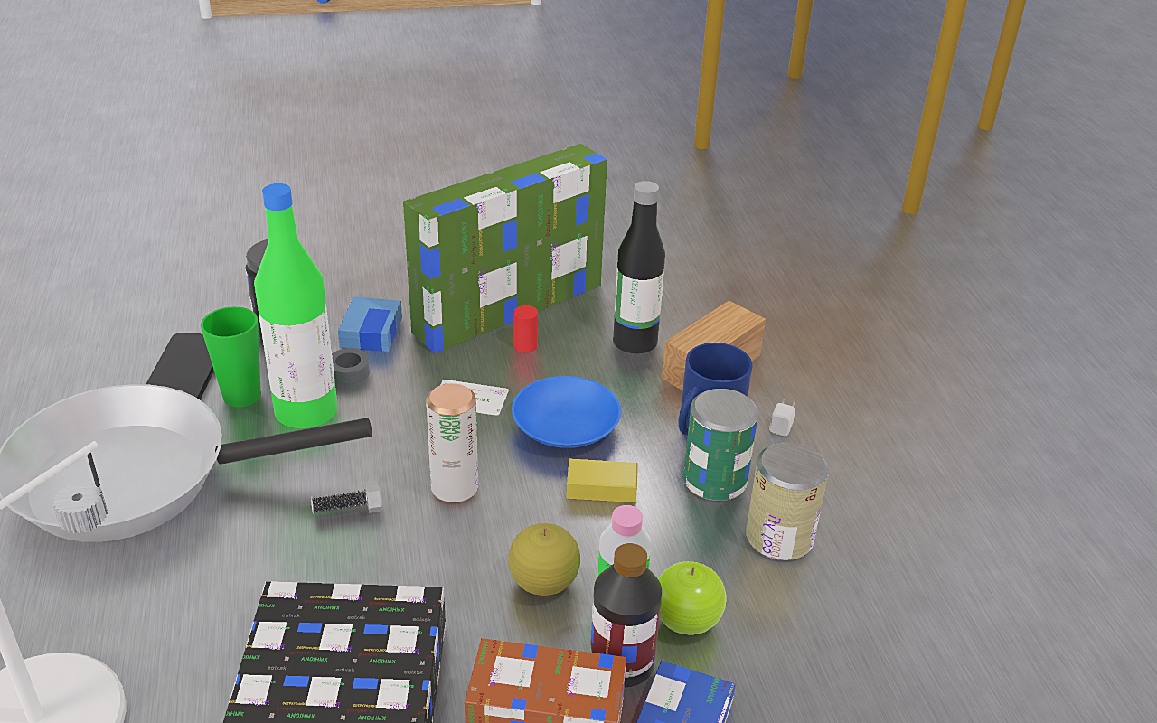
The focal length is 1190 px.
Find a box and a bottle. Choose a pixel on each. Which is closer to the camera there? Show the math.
Box: at (370, 323), depth ≈ 155.0 cm
Bottle: at (294, 321), depth ≈ 133.1 cm
Compare the depths: 133.1 < 155.0
Answer: bottle
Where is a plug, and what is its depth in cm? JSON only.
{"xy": [782, 418], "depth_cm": 142.4}
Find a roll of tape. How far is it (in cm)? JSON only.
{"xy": [351, 372], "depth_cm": 148.3}
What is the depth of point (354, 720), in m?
1.026
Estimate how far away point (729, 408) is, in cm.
130.3
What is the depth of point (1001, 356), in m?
1.587
